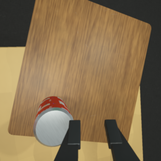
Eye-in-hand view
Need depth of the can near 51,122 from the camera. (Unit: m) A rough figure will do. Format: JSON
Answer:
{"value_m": 0.21}
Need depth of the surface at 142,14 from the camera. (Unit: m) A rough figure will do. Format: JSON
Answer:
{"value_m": 1.13}
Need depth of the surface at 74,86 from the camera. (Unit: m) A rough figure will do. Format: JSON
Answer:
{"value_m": 0.34}
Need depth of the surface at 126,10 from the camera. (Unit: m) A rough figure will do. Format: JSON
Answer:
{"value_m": 1.09}
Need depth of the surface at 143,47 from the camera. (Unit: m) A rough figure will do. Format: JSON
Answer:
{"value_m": 0.39}
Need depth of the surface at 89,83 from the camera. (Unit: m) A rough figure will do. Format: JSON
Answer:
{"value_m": 0.35}
